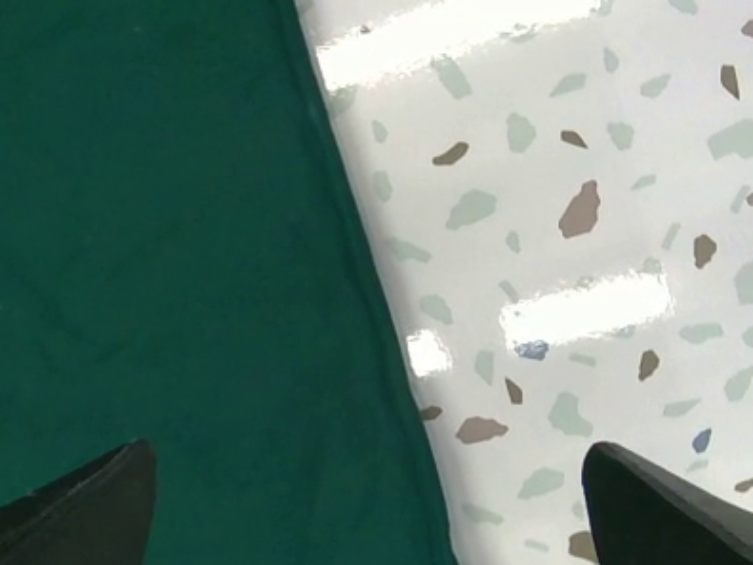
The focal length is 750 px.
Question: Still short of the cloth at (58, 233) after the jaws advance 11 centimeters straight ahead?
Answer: Yep

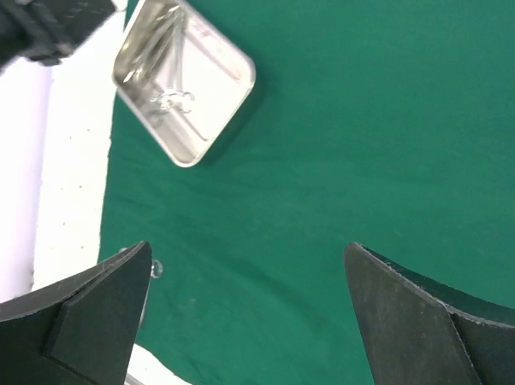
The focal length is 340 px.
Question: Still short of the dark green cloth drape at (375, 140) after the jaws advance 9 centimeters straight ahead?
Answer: Yep

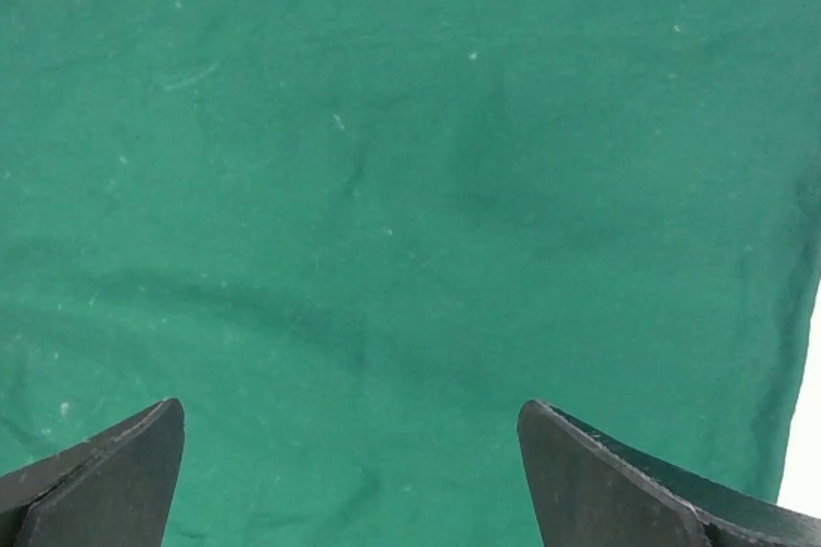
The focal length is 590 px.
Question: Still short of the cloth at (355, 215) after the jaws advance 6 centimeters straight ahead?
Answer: Yep

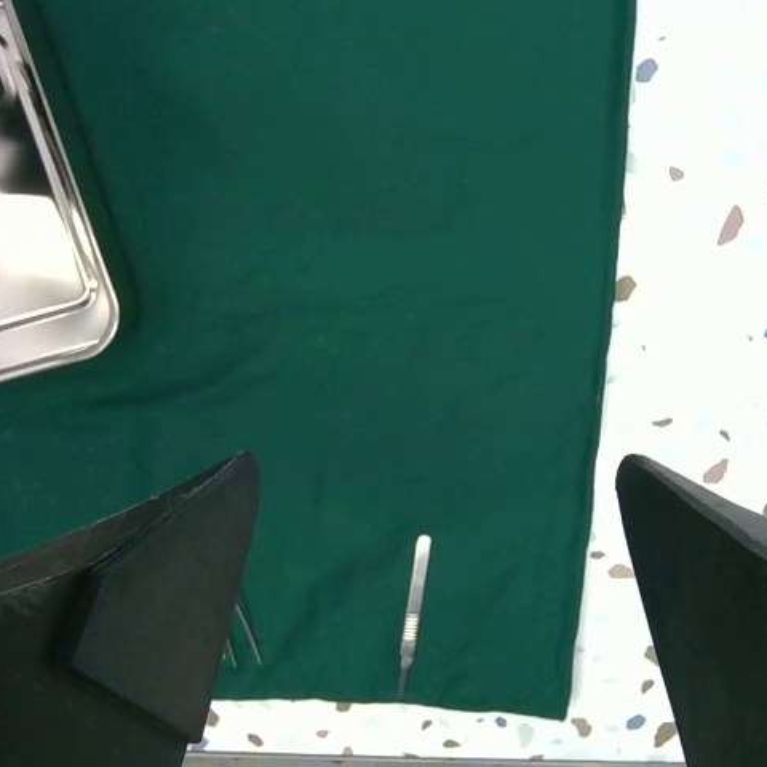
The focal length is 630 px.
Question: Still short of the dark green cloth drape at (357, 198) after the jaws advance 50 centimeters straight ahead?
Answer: Nope

